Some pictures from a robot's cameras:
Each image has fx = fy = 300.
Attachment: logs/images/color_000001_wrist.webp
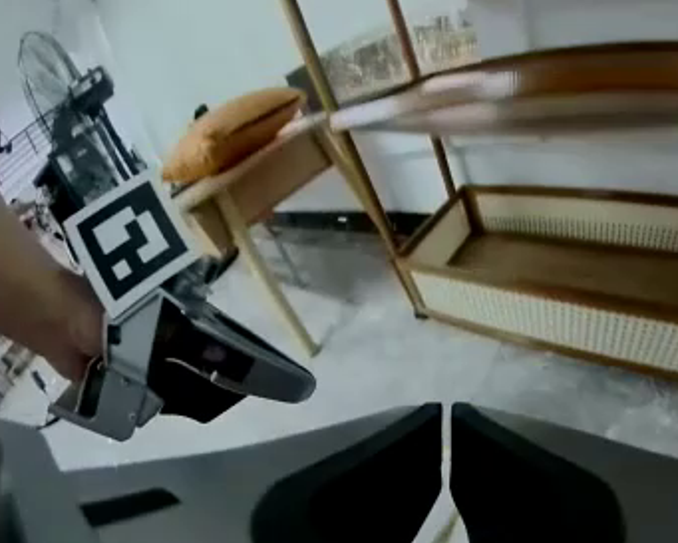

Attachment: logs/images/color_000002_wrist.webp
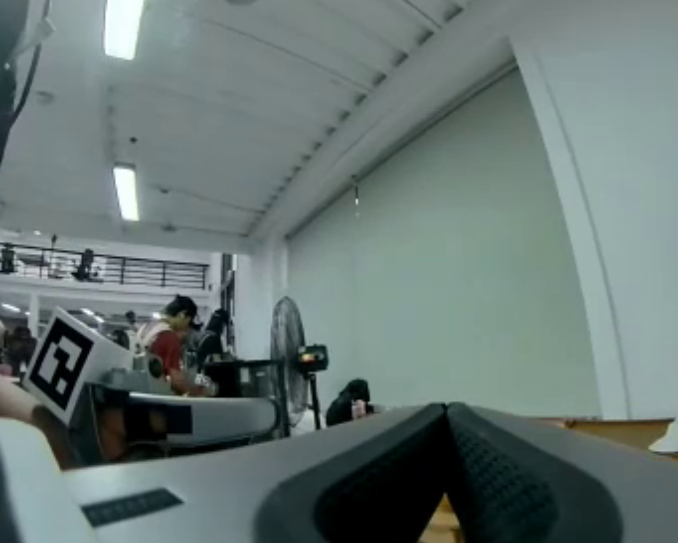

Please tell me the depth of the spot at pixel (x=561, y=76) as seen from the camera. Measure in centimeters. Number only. 89
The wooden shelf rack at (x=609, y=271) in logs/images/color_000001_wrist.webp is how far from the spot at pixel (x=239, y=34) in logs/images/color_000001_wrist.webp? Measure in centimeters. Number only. 159
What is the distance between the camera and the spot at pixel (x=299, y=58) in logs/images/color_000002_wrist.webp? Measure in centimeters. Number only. 180
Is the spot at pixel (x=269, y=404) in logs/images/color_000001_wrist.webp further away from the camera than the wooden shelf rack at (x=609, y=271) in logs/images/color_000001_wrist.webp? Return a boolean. True
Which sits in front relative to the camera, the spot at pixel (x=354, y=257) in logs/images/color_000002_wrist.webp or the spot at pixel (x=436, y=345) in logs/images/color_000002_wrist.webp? spot at pixel (x=436, y=345) in logs/images/color_000002_wrist.webp
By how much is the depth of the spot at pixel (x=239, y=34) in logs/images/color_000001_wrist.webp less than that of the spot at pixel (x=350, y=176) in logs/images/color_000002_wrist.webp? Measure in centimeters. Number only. 153
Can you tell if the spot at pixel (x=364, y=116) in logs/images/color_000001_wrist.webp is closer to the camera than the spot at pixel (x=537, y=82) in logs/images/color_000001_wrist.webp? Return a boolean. False
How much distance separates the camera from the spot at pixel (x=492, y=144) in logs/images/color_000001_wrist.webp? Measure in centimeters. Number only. 55
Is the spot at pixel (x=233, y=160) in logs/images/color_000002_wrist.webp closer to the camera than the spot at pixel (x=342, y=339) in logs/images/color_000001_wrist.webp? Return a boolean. False
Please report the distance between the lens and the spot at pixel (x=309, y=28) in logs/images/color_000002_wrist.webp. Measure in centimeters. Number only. 157
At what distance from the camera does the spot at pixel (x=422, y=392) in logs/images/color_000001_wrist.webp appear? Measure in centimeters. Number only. 53
